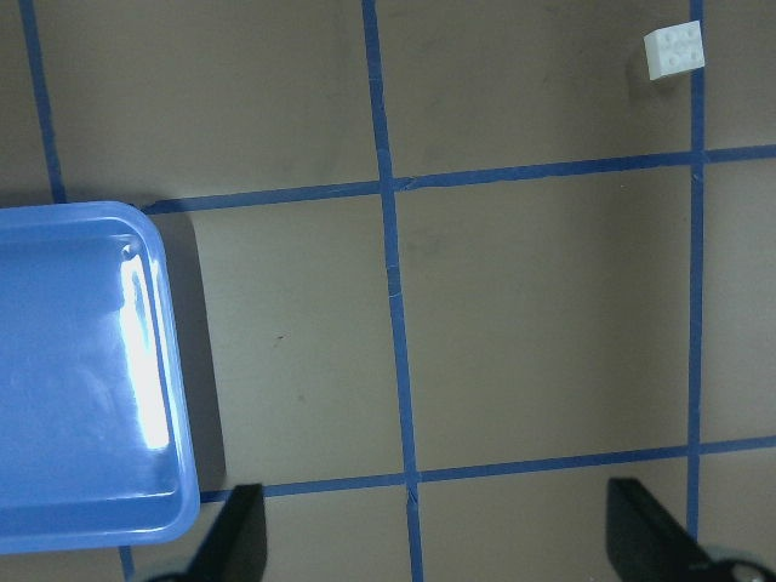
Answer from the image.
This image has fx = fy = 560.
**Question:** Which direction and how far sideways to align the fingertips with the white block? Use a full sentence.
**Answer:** The arm's lateral step to align the jaws with the white block is 18.8cm to the right.

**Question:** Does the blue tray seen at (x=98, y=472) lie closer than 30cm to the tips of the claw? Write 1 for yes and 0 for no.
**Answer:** 0

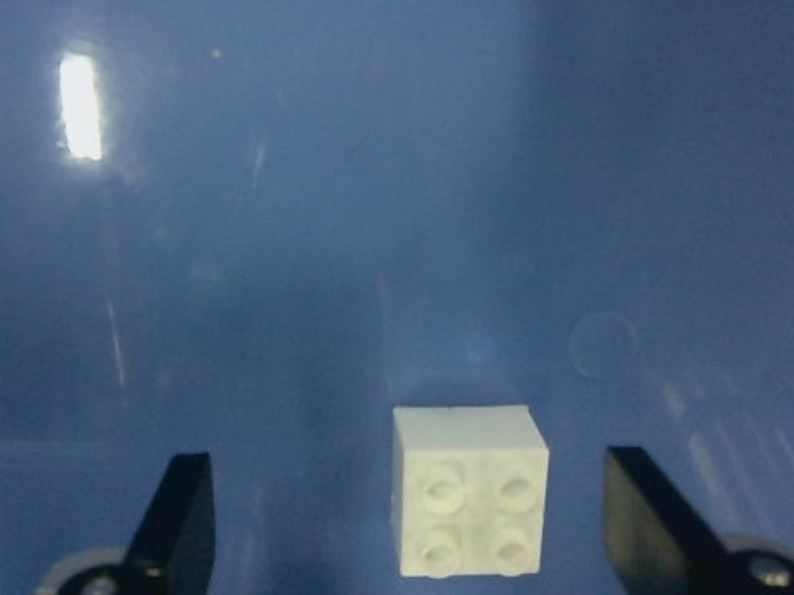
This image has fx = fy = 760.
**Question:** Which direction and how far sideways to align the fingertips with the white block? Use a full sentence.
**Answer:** The arm's lateral step to align the jaws with the white block is 1.4cm to the right.

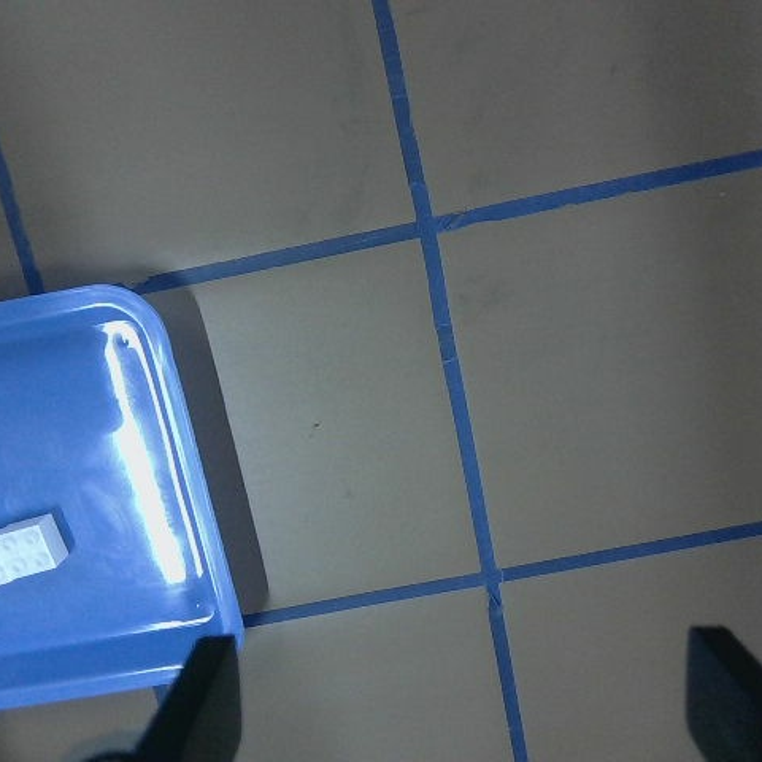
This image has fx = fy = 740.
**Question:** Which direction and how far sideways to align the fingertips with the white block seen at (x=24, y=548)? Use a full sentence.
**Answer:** The arm's lateral step to align the jaws with the white block seen at (x=24, y=548) is 25.9cm to the left.

